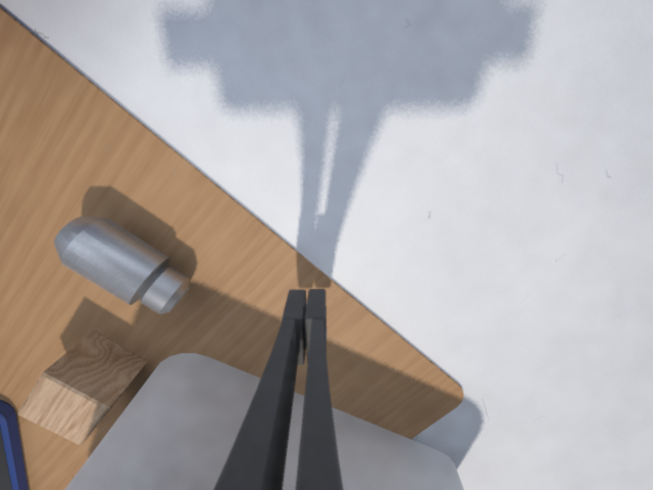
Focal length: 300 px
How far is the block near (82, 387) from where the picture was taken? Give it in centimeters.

13.0cm, roughly.

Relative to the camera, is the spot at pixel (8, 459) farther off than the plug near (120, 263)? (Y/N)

Y

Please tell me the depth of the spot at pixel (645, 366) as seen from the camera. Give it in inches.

Maybe 6.2in.

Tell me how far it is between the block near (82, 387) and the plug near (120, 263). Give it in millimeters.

It comes to 61mm.

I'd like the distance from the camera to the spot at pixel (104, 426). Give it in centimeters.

It's 17.5cm away.

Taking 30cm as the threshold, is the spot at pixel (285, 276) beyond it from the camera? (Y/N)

N

